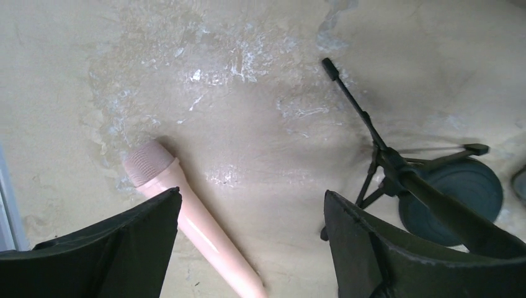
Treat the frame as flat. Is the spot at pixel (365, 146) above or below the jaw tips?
above
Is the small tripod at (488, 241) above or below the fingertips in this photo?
below
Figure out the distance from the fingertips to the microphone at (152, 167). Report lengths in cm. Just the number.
15.0
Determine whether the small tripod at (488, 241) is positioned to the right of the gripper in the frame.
yes
